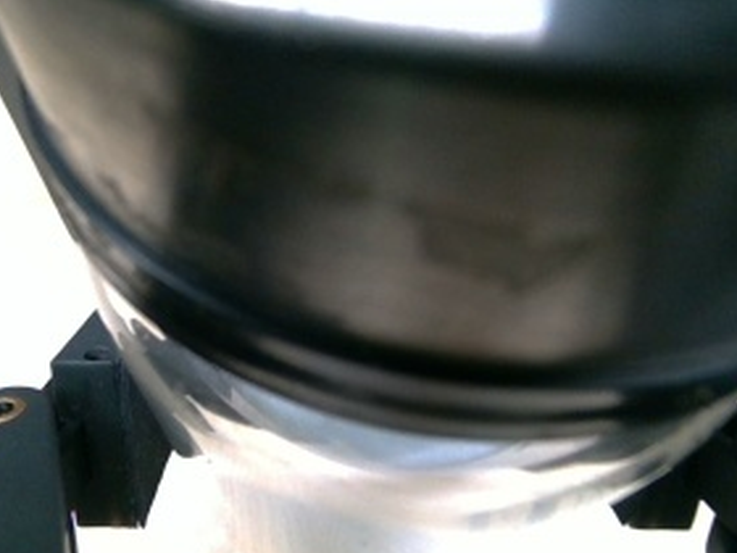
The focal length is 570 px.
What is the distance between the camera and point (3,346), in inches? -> That's 9.2 inches.
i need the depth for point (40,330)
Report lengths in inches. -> Around 9.5 inches.
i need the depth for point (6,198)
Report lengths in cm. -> Close to 29.2 centimetres.
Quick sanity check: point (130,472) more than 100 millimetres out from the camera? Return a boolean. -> False
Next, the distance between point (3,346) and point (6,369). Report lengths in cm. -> Roughly 1.3 centimetres.
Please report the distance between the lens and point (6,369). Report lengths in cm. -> Around 22.7 centimetres.
